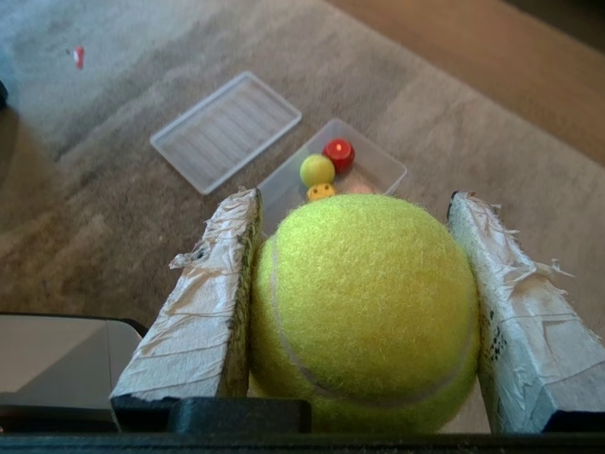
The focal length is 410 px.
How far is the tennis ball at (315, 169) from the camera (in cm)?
77.2
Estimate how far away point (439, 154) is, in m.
0.84
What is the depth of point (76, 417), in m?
0.41
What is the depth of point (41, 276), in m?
0.72
